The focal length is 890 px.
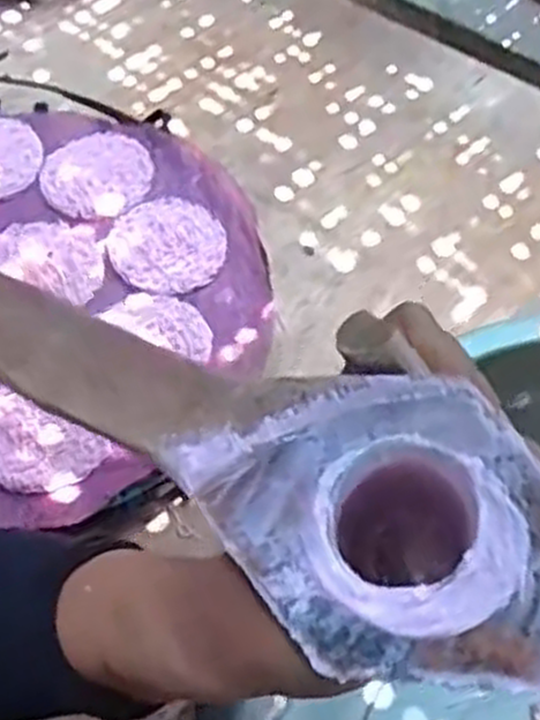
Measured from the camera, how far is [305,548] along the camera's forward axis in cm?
20.7

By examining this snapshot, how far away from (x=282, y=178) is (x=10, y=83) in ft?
0.714

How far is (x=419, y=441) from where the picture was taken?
0.692ft

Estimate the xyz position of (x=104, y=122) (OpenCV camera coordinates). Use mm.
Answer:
(-126, -180, 662)

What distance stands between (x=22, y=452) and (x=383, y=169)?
0.361 m

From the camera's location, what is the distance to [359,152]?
699mm

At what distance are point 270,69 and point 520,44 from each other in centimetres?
26.0

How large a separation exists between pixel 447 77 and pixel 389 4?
0.464 ft

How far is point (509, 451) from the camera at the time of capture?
20.9 centimetres

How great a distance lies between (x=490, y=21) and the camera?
0.845m

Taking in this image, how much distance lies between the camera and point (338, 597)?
0.203 meters

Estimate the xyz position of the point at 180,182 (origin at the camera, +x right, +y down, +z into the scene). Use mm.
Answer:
(-65, -127, 630)

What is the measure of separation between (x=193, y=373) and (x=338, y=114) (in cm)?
53.9

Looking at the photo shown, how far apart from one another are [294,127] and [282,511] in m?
0.543

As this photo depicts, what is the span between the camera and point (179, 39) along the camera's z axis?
2.437 ft

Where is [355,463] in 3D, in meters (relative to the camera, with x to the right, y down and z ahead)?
(0.020, 0.024, 0.214)

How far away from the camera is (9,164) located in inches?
24.27

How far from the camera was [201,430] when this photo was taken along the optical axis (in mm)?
218
